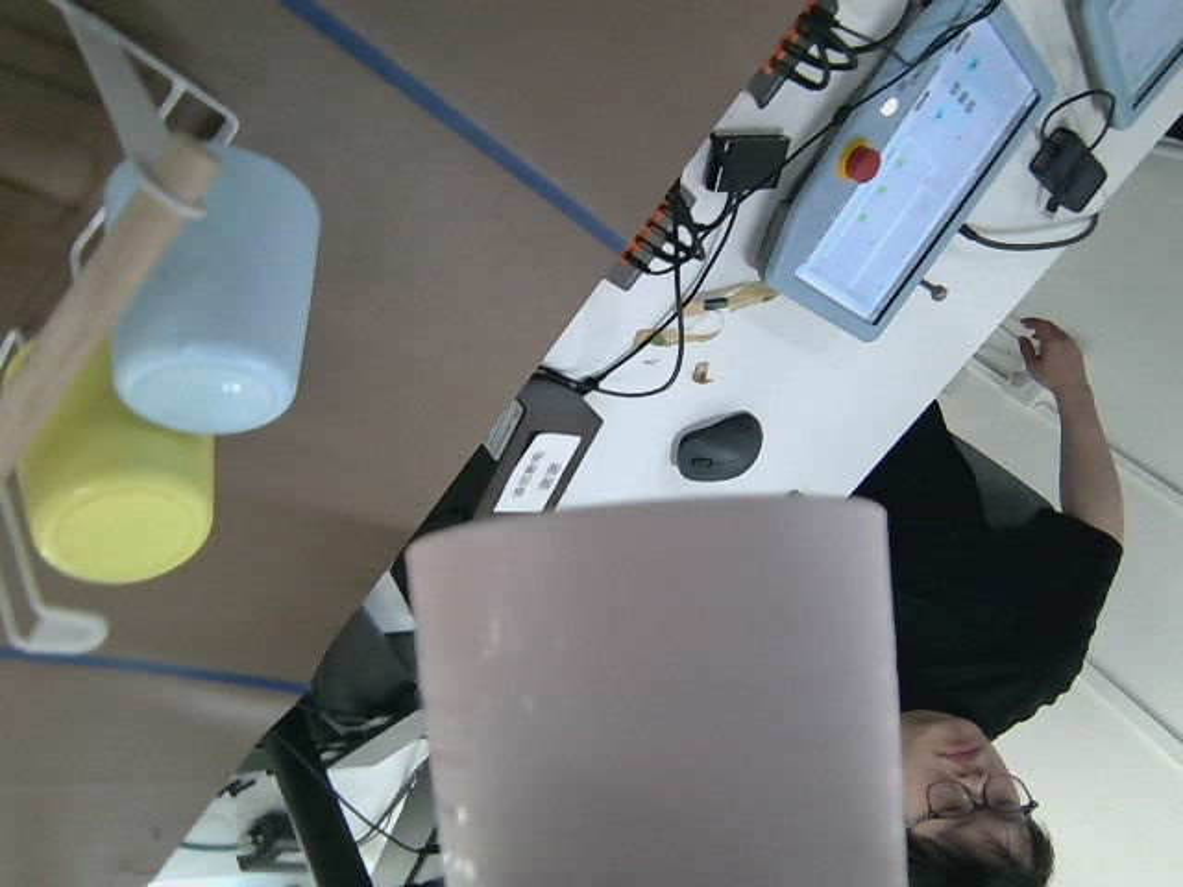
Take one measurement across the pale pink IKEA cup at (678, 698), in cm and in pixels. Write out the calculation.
True size ~ 5.3 cm
Edges: (423, 711), (898, 688)
Size in pixels = sqrt((898 - 423)**2 + (711 - 688)**2) = 476 px
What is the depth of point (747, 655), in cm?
7.9
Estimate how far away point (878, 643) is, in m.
0.090
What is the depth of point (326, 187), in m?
0.428
